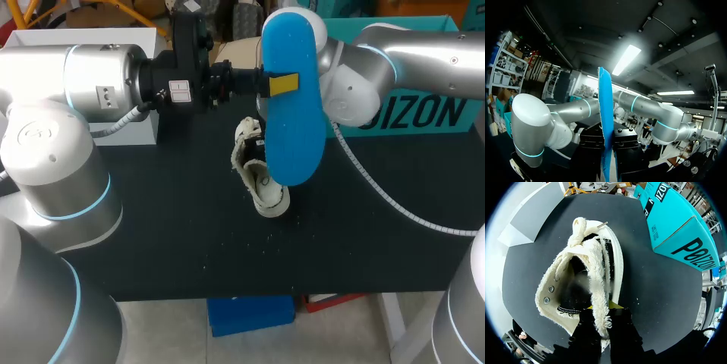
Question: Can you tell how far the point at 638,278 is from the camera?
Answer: 17.2 centimeters

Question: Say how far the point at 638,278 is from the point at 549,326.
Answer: 27.4 centimeters

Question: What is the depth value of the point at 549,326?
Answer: 14.1 centimeters

